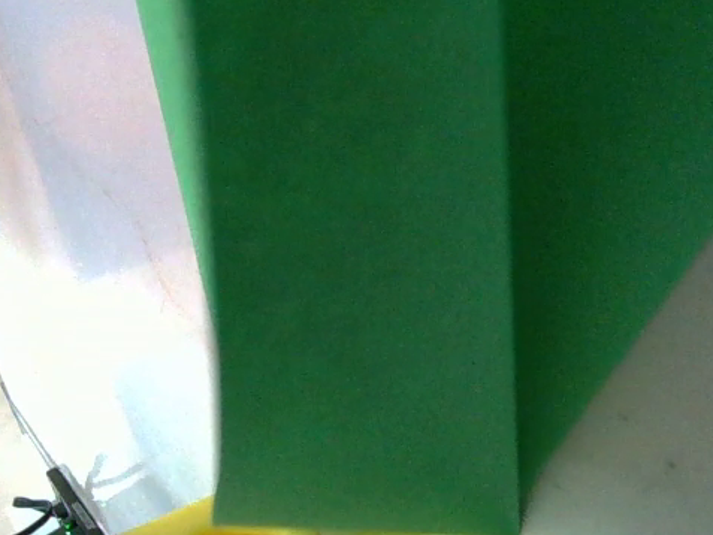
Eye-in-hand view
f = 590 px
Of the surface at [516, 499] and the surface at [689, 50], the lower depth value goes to the surface at [689, 50].
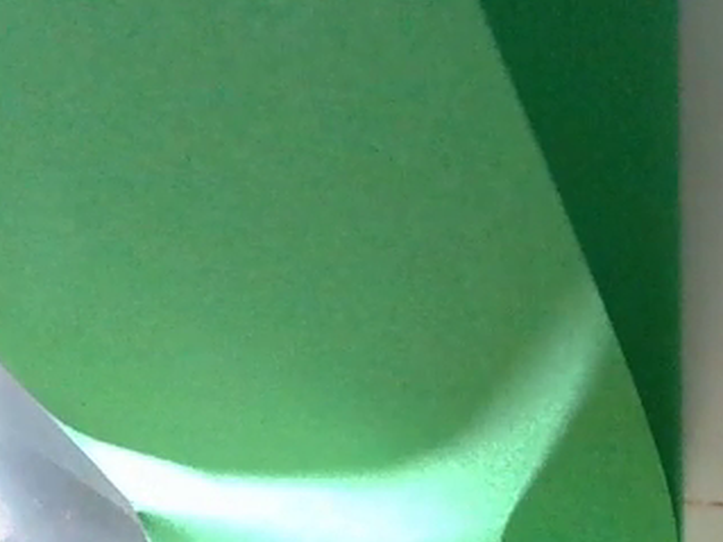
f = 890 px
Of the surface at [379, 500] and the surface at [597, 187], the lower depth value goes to the surface at [597, 187].
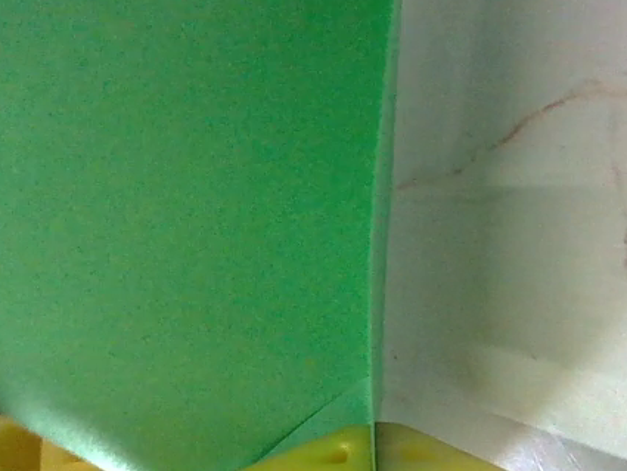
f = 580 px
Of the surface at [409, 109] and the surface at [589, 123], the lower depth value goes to the surface at [589, 123].
